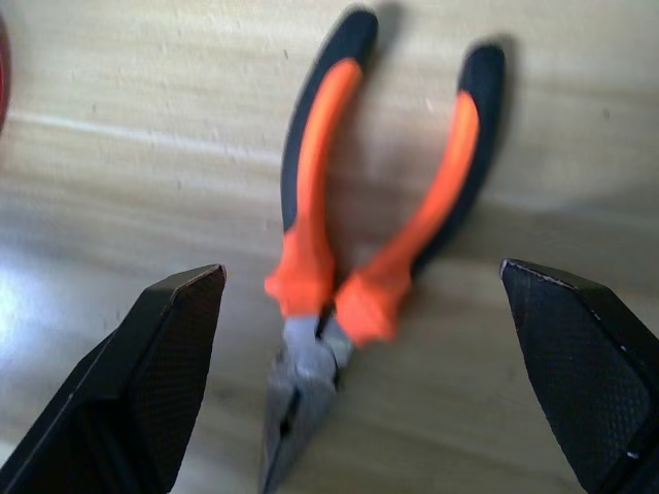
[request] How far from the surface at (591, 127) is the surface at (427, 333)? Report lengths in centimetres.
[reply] 7.8 centimetres
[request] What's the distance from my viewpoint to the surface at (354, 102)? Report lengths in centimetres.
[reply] 13.0 centimetres or so.
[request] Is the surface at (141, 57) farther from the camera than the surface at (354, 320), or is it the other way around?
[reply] The surface at (141, 57) is the more distant one.
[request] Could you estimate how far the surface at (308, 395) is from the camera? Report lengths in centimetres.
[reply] It's 13.2 centimetres away.
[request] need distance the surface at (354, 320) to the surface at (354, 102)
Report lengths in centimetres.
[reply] I get 6.9 centimetres.
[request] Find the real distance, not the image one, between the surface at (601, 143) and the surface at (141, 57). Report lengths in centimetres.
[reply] roughly 15.7 centimetres
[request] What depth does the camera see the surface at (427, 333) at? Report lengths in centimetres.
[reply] Estimated at 12.9 centimetres.
